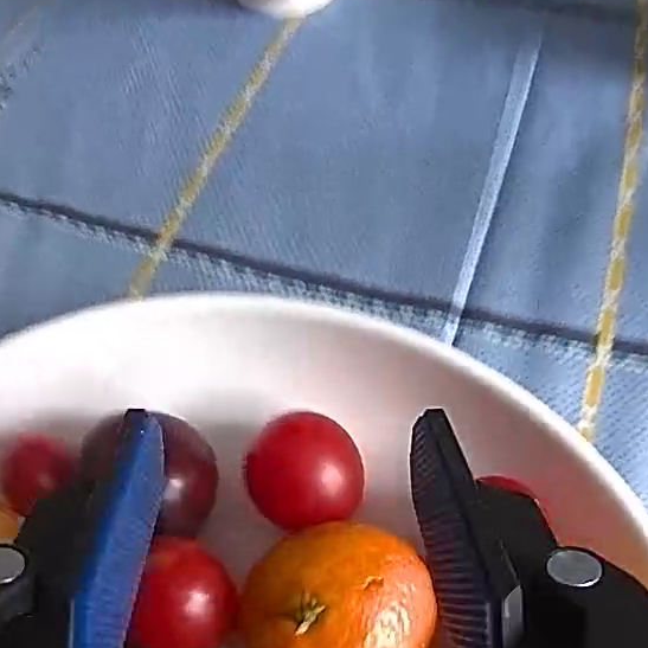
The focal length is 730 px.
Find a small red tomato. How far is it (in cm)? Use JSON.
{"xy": [299, 466], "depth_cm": 17.0}
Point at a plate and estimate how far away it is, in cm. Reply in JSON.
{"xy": [213, 359], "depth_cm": 19.9}
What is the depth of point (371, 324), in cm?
18.6
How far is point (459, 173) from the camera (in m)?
0.256
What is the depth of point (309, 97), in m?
0.294
